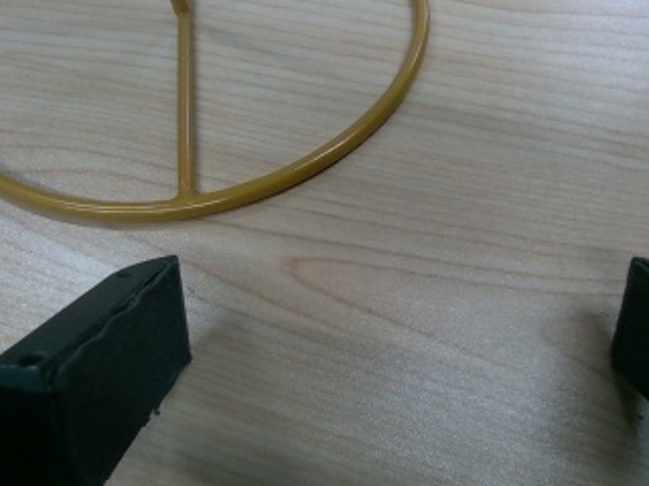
**Question:** What distance is there between the point at (169,229) and the point at (187,31)? [centimeters] Roughly is fine. Reply in plain English.
**Answer:** About 7 centimetres apart.

**Question:** which is deeper the point at (508,148) or the point at (595,296)
Reply in plain English.
**Answer:** The point at (508,148) is the farther one.

**Question:** Camera-to-point at (451,300) range? [centimeters] Roughly is fine. Reply in plain English.
**Answer:** The depth is 10 centimetres.

**Question:** Which of the point at (187,31) or the point at (327,353) is the shorter distance from the camera? Reply in plain English.
**Answer:** The point at (327,353), it seems.

**Question:** i need the depth for the point at (169,229)
[centimeters] Roughly is fine. Reply in plain English.
**Answer:** Roughly 11 centimetres.

**Question:** I'd like to know the distance between the point at (508,148) and the point at (451,300). [centimeters] Roughly is fine. Reply in plain English.
**Answer:** 5 centimetres

**Question:** What distance separates the point at (282,270) from the camera? [centimeters] Roughly is fine. Reply in plain English.
**Answer:** About 10 centimetres from the camera.

